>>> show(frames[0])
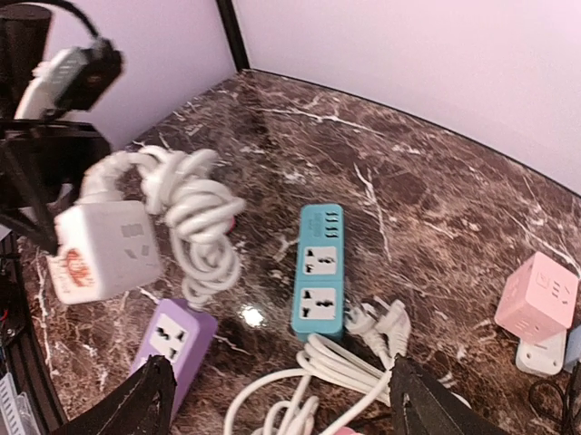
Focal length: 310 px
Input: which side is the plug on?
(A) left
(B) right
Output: A
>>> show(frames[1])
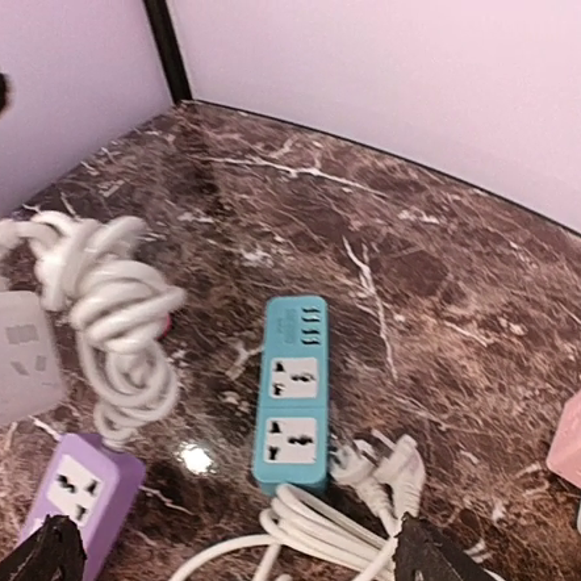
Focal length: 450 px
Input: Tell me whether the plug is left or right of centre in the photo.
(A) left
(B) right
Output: A
